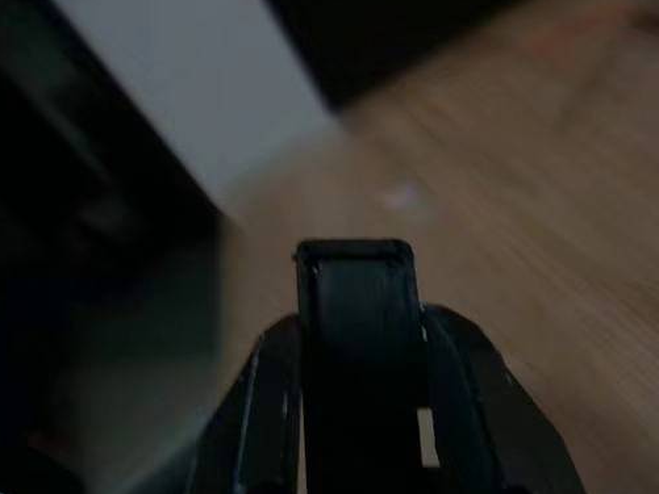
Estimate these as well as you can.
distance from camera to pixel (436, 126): 0.487 metres
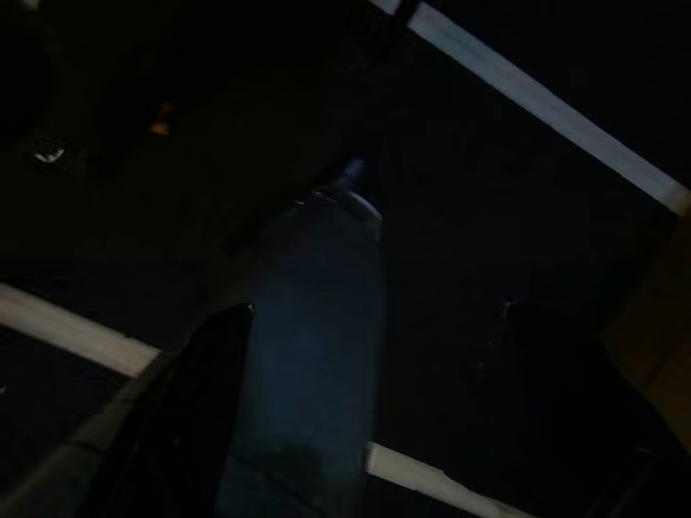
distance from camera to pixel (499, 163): 0.561 metres
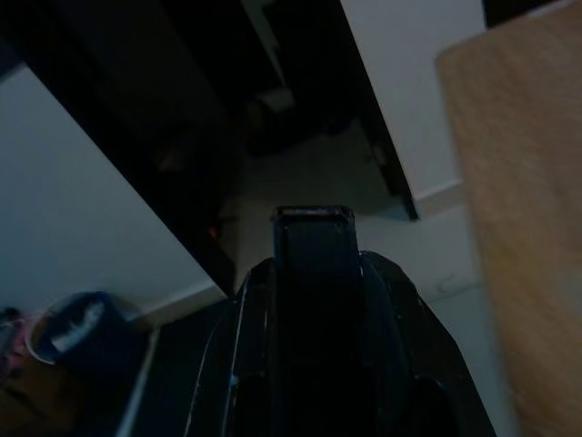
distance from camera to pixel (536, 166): 0.230 metres
